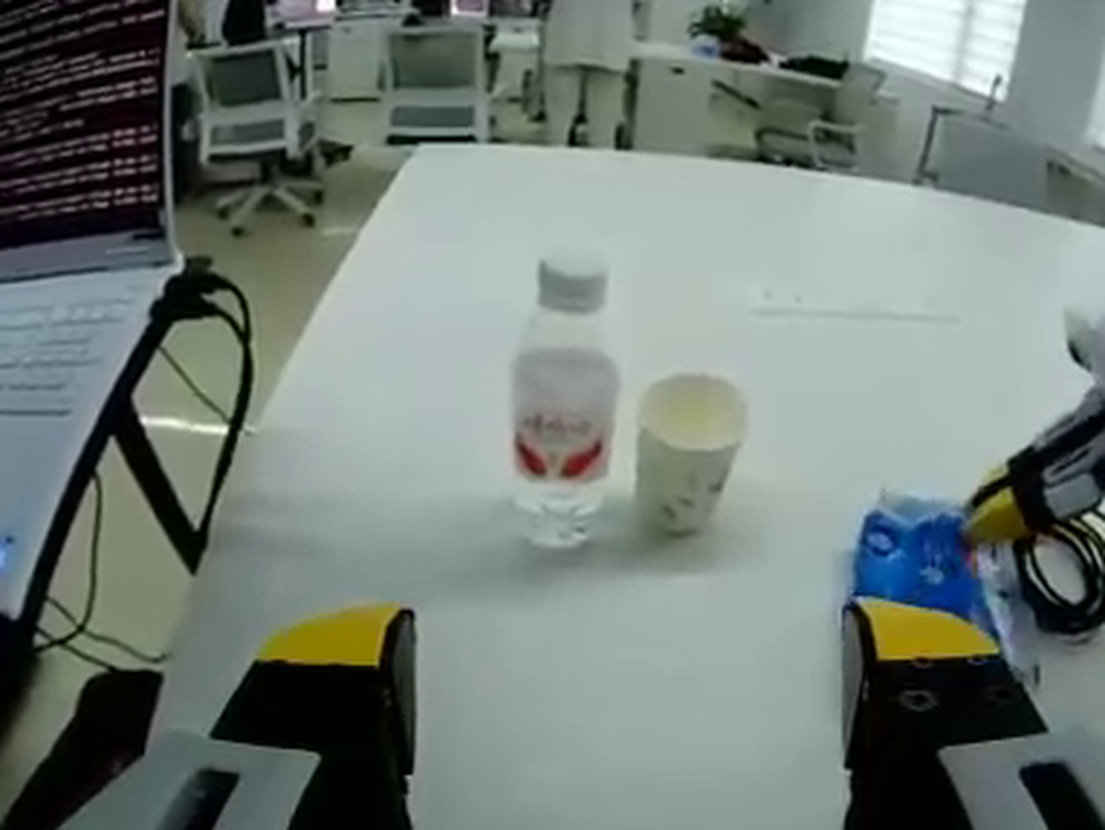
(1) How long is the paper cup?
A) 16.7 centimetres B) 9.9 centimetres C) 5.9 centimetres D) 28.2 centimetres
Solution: B)
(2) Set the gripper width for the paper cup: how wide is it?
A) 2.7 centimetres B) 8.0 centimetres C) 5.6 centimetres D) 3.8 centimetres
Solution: C)
